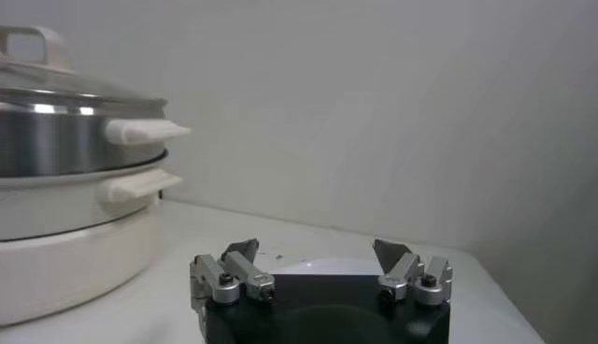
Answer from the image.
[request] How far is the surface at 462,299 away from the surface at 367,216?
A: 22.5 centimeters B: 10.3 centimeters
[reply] A
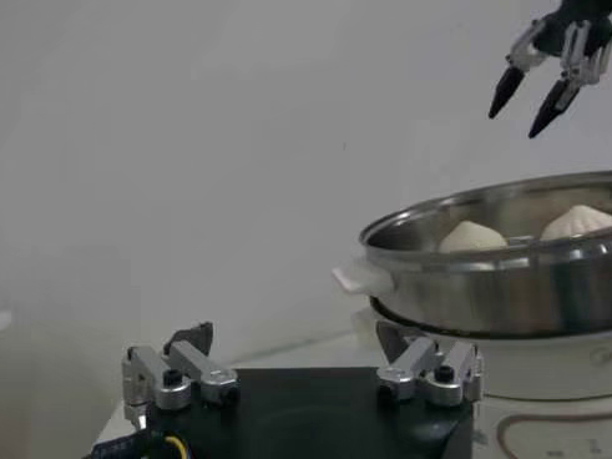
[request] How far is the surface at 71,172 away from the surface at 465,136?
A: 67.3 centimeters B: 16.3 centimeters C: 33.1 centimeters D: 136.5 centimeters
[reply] A
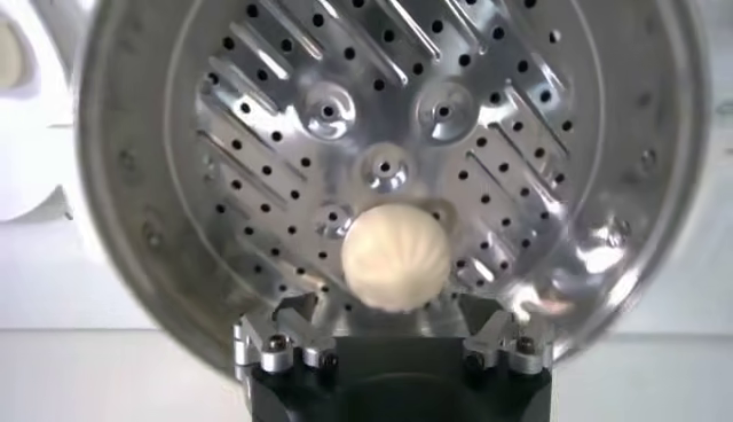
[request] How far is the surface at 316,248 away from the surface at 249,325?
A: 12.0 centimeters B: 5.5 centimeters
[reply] A
